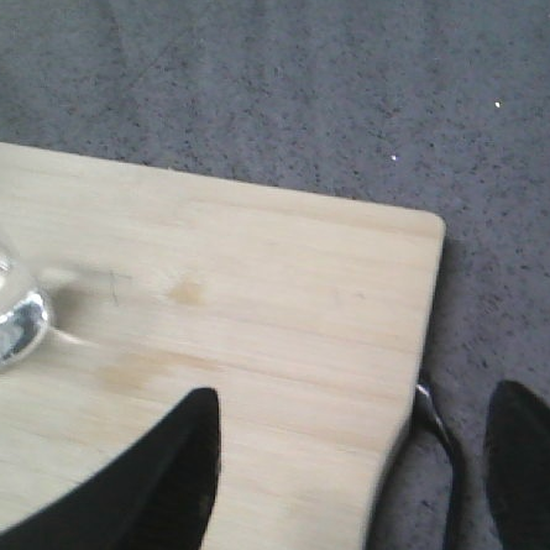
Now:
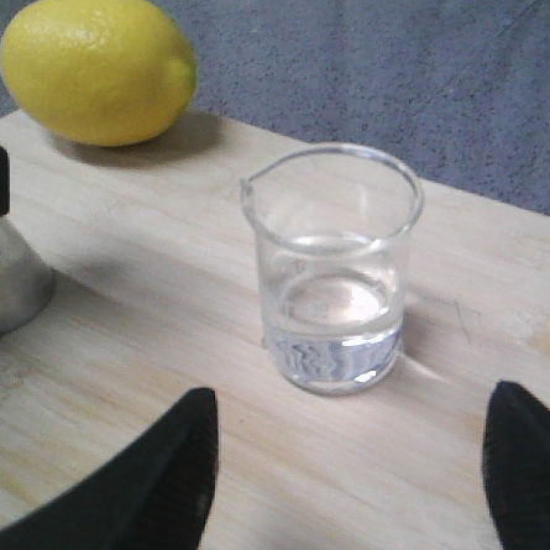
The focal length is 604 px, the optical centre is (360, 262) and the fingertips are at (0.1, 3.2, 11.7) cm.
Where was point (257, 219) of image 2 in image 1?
out of view
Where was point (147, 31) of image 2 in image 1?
out of view
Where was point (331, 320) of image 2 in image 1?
out of view
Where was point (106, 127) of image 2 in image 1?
out of view
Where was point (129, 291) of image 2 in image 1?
out of view
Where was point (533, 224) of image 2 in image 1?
[196, 187]
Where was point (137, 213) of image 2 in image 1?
out of view
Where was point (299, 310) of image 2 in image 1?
out of view
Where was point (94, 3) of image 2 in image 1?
out of view
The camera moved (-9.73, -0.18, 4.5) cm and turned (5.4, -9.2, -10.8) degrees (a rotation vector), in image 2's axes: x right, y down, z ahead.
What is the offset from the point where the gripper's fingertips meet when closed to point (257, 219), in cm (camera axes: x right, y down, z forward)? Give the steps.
Match in image 1: out of view, so can't triangulate
Depth by eye ≈ 15.7 cm
Right of the camera = (x - centre x) * depth / focal length = (257 - 360) * 15.7 / 604 = -2.7 cm
Down from the camera = (y - centre y) * depth / focal length = (219 - 262) * 15.7 / 604 = -1.1 cm
Offset = (right, down, depth) - fingertips = (-2.7, -1.1, 15.7) - (0.1, 3.2, 11.7) = (-2.8, -4.3, 4.0) cm
Would the fingertips close on that exact spot? no
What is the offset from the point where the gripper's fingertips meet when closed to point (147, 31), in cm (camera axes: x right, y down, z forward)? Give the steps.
Match in image 1: out of view, so can't triangulate
Depth by eye ≈ 25.1 cm
Right of the camera ≈ -8.7 cm
Down from the camera ≈ -9.5 cm
Offset = (right, down, depth) - fingertips = (-8.7, -9.5, 25.1) - (0.1, 3.2, 11.7) = (-8.8, -12.7, 13.4) cm
Would the fingertips close on that exact spot? no
